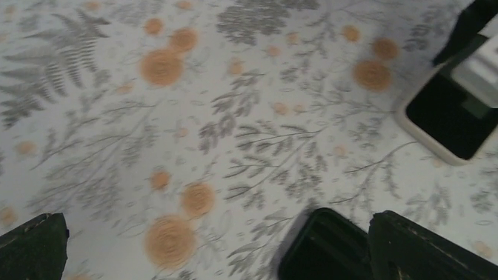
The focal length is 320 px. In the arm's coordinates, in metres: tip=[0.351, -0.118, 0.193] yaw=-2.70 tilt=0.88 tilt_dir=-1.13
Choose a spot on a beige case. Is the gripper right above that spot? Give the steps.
Beige case: at (441, 152)
Going straight down, the gripper lands at: (216, 255)
Offset right in the image ~ 0.208 m
Offset up in the image ~ 0.086 m
Image right, in the arm's axes = (cos(yaw), sin(yaw)) = (cos(-2.70), sin(-2.70)) = (-0.904, -0.427)
Image up, in the arm's axes = (-sin(yaw), cos(yaw)) = (0.427, -0.904)
Move = offset right * image right + offset up * image up = 0.208 * (-0.904, -0.427) + 0.086 * (0.427, -0.904) = (-0.151, -0.167) m
Target = tip + move = (0.351, -0.118) + (-0.151, -0.167) = (0.200, -0.285) m
Length of the move = sqrt((-0.151)**2 + (-0.167)**2) = 0.225 m
Lined up (within 0.02 m)? 0.225 >= 0.02, so no
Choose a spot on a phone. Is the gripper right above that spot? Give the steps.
Phone: at (325, 261)
Going straight down, the gripper lands at: (216, 255)
Offset right in the image ~ 0.087 m
Offset up in the image ~ -0.006 m
Image right, in the arm's axes = (cos(yaw), sin(yaw)) = (cos(-2.70), sin(-2.70)) = (-0.904, -0.427)
Image up, in the arm's axes = (-sin(yaw), cos(yaw)) = (0.427, -0.904)
Move = offset right * image right + offset up * image up = 0.087 * (-0.904, -0.427) + (-0.006) * (0.427, -0.904) = (-0.081, -0.032) m
Target = tip + move = (0.351, -0.118) + (-0.081, -0.032) = (0.270, -0.150) m
Length of the move = sqrt((-0.081)**2 + (-0.032)**2) = 0.087 m
Lined up (within 0.02 m)? 0.087 >= 0.02, so no
